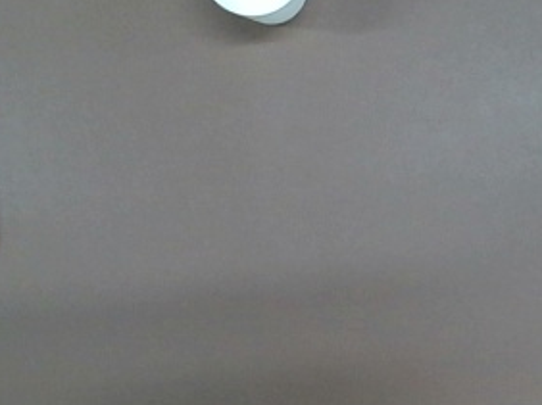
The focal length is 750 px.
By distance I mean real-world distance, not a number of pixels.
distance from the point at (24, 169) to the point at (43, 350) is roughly 0.15 meters
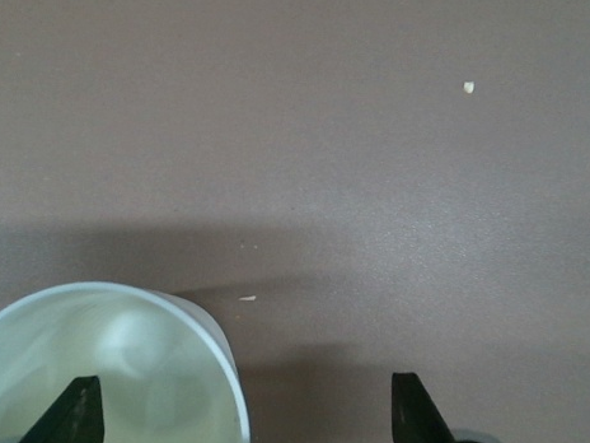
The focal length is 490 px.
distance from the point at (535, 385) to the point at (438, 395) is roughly 0.04 meters
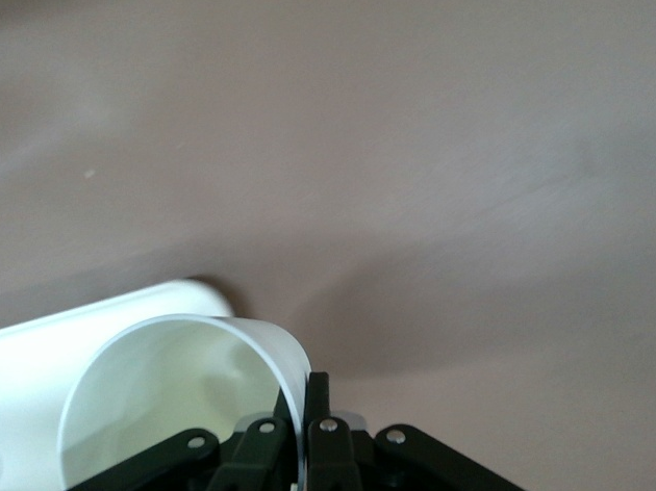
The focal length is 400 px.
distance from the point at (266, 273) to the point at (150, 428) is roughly 0.11 meters
